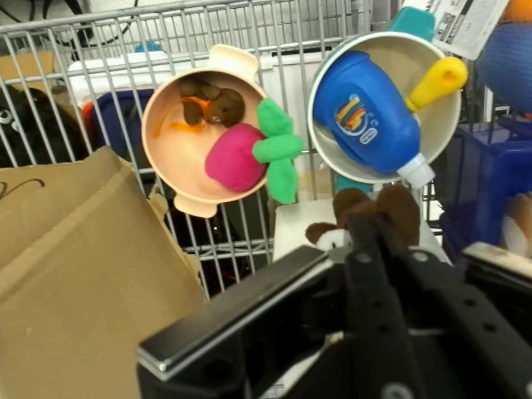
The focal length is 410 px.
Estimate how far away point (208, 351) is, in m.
0.09
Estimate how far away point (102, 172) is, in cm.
36.8
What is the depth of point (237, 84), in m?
0.34
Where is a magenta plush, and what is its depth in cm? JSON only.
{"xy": [233, 167], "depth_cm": 35.1}
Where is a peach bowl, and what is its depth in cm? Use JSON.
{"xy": [177, 148], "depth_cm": 38.1}
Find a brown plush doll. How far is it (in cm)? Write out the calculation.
Position in the image: (221, 107)
Endpoints: (184, 100), (244, 104)
Span in pixels = √((244 - 184)² + (104 - 100)²) = 60 px
Real span ≈ 5.2 cm
Depth = focal length · real span / span in pixels = 410 · 5.2 / 60 = 35.5 cm
